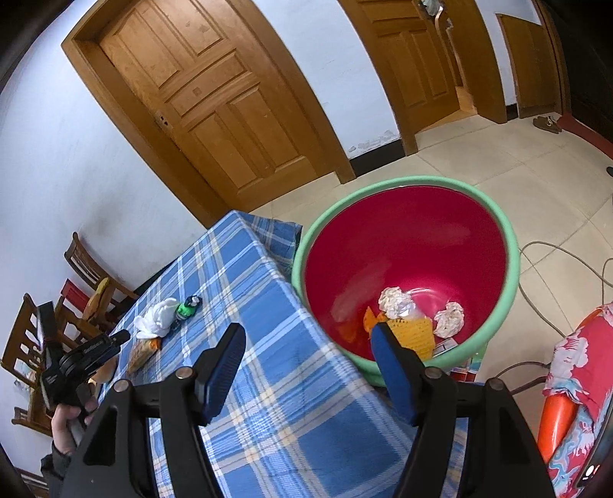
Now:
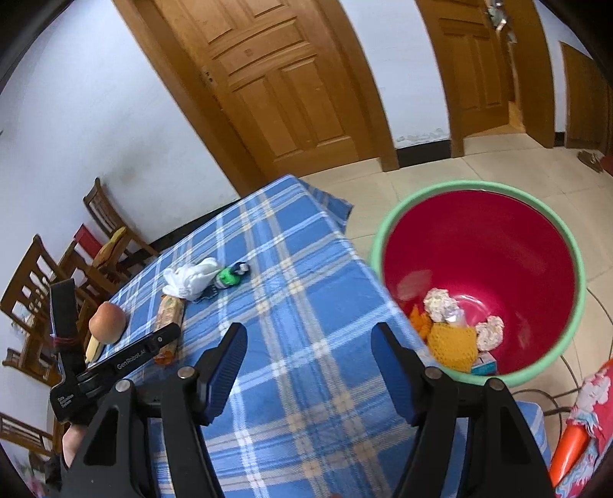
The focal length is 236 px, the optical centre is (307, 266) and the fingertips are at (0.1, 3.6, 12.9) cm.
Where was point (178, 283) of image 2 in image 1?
[149, 324]
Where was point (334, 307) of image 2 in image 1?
[259, 320]
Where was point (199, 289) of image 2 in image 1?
[167, 324]
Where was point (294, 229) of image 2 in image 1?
[233, 260]
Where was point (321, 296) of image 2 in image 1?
[249, 314]
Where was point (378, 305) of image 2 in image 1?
[291, 313]
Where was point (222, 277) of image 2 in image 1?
[179, 310]
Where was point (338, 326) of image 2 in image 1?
[262, 335]
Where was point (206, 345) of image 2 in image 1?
[175, 367]
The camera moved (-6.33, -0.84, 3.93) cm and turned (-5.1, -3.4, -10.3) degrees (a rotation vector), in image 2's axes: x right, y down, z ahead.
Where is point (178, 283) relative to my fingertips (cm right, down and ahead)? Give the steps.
Match in image 1: (149, 324)
Lens distortion: too large to triangulate
Depth by eye: about 24.0 cm
Right of the camera: about -14.7 cm
Down from the camera: about 1.9 cm
From the fingertips = (right, down, depth) - fingertips = (-14.7, 1.9, 24.0) - (0.1, 3.6, 12.9) = (-14.8, -1.7, 11.1) cm
Between the fingers? no
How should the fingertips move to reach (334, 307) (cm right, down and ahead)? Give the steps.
Match in image 1: (259, 320)
Lens distortion: small
Corrected for the turn = (259, 320) rotated by (5.1, 3.4, 10.3) degrees = (267, 290)
Shift in x = 267 - 334 = -67 px
Pixels from centre = 267 - 307 = -40 px
Depth = (focal length * move right - pixels from centre * move ahead) / shift = (236 * (-6.33) - (-40) * 3.93) / (-67) = (-1493.88 - (-157.2)) / (-67) = -1336.68 / (-67) = 20.0 cm
Right of the camera = (x - centre x) * depth / focal length = (334 - 307) * 20.0 / 236 = 2.3 cm
Down from the camera = (y - centre y) * depth / focal length = (307 - 266) * 20.0 / 236 = 3.5 cm
From the fingertips = (right, down, depth) - fingertips = (2.3, 3.5, 20.0) - (0.1, 3.6, 12.9) = (2.2, -0.1, 7.1) cm
Between the fingers? no
